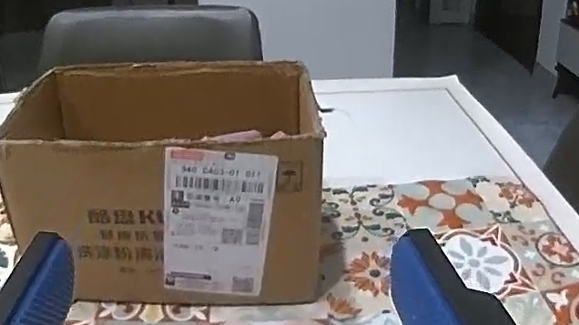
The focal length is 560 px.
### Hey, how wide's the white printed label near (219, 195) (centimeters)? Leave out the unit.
7.1

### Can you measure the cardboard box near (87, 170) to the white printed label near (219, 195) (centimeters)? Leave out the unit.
9.0

